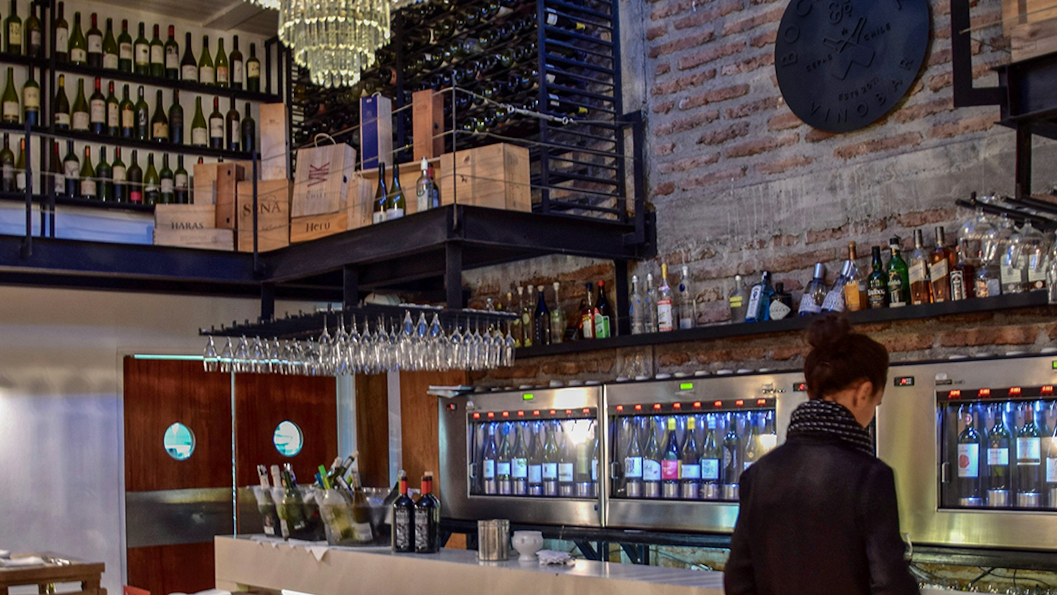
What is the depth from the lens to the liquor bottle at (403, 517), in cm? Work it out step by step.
Edge pixels: (402, 472), (402, 552)
Real span across the line of sight ~ 32.6 cm
Span in the image = 552 - 472 = 80 px
Focal length ~ 1180 px
Distance from the camera = focal length * real span / span in the image = 1180 * 32.6 / 80 = 480.9 cm
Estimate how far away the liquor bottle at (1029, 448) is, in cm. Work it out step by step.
Edge pixels: (1031, 403), (1031, 508)
Real span across the line of sight ~ 39.1 cm
Span in the image = 508 - 403 = 105 px
Distance from the camera = focal length * real span / span in the image = 1180 * 39.1 / 105 = 439.4 cm
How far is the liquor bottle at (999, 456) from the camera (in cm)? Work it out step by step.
Edge pixels: (1002, 404), (1001, 507)
Real span across the line of sight ~ 39.3 cm
Span in the image = sqrt((1002 - 1001)**2 + (507 - 404)**2) = 103 px
Distance from the camera = focal length * real span / span in the image = 1180 * 39.3 / 103 = 450.2 cm
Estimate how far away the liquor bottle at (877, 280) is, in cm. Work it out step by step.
Edge pixels: (874, 245), (878, 308)
Real span across the line of sight ~ 27.1 cm
Span in the image = sqrt((878 - 874)**2 + (308 - 245)**2) = 63 px
Distance from the camera = focal length * real span / span in the image = 1180 * 27.1 / 63 = 507.6 cm
